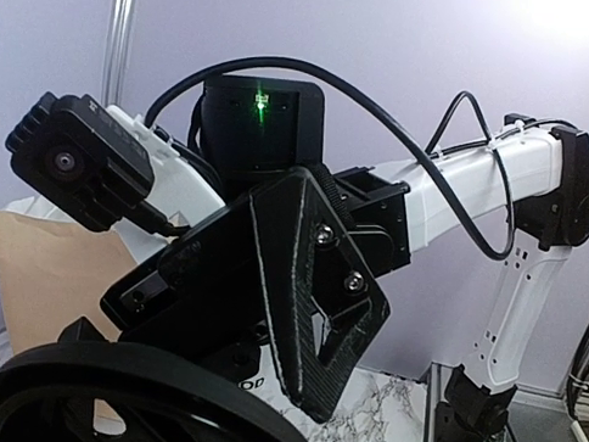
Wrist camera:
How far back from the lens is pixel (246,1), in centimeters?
Around 65cm.

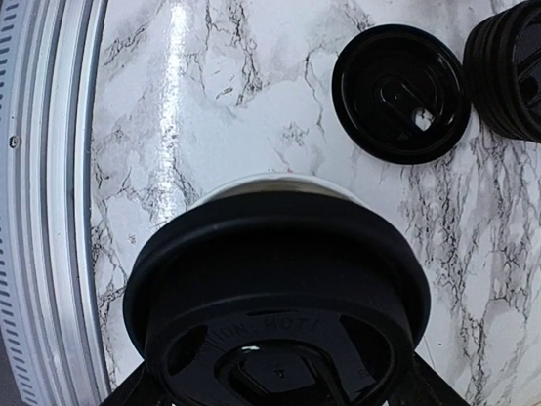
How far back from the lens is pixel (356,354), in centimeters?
Around 7cm.

